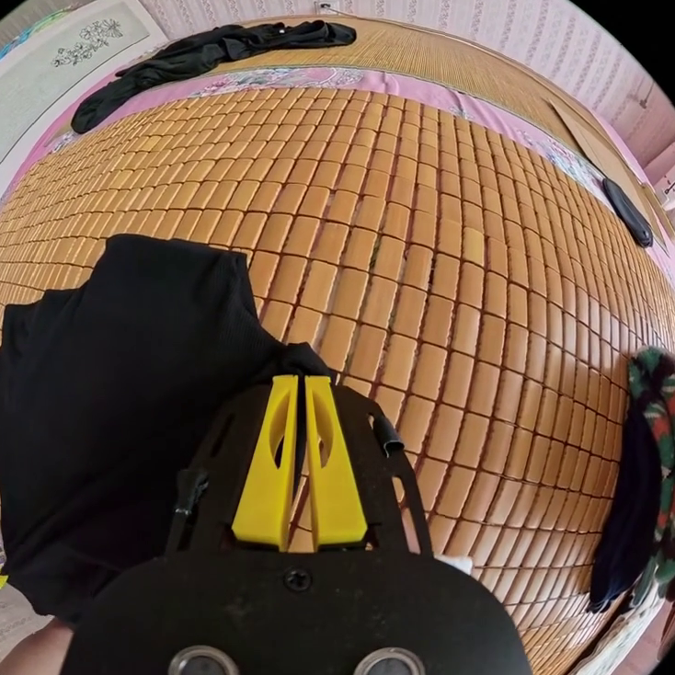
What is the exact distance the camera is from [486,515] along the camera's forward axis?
14.6cm

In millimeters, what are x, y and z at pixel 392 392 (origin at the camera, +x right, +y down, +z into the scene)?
(37, 35, 168)

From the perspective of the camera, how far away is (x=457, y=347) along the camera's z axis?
176 mm

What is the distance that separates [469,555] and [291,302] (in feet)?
0.78

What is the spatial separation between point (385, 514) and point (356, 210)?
210 millimetres

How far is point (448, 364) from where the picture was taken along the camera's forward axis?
0.569 ft

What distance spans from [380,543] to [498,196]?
299mm

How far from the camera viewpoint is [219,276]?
0.17 meters

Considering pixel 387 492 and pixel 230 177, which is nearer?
pixel 387 492

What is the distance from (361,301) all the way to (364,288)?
0.01 m

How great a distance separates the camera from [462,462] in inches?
6.16

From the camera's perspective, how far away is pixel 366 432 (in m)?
0.08

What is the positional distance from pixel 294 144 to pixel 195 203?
4.62 inches

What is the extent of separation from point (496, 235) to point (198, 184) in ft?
0.93

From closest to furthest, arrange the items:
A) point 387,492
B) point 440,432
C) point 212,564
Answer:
point 212,564
point 387,492
point 440,432

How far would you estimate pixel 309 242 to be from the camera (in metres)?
0.19

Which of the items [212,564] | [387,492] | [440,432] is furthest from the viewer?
[440,432]

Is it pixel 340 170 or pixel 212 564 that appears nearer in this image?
pixel 212 564

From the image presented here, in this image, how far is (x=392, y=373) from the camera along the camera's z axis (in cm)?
17.1

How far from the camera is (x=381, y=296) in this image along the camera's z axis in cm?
18.4

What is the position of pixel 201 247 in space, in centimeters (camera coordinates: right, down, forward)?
(-10.0, -7.2, 17.5)

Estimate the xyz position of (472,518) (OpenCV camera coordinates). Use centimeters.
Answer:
(10.4, 12.5, 14.6)
